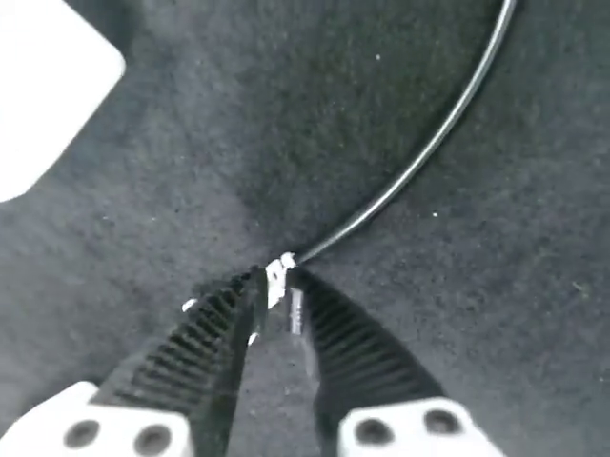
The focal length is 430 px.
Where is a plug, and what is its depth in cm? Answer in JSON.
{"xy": [280, 274], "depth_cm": 13.0}
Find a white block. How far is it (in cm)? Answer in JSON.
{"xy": [38, 94], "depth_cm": 10.7}
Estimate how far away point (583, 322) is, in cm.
12.6
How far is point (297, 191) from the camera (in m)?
0.120
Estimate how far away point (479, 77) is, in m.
0.101
